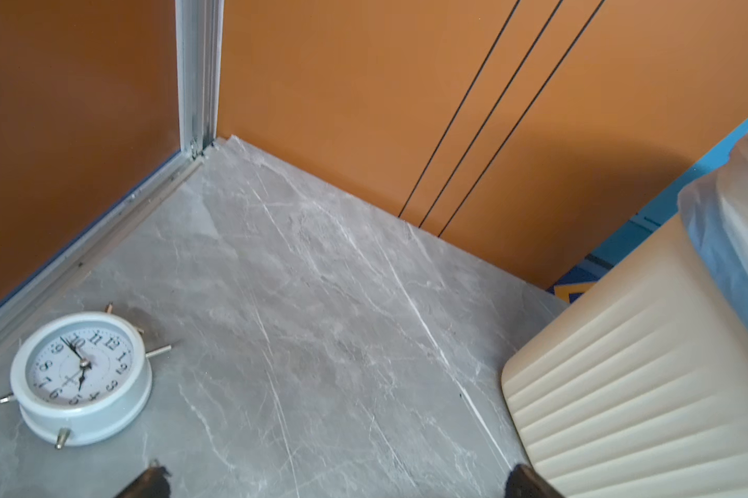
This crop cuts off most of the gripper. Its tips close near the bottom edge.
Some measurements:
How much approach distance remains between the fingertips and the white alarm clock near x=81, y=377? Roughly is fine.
6 in
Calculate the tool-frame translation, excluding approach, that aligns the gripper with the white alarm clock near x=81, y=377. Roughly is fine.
left: 7 in / down: 3 in
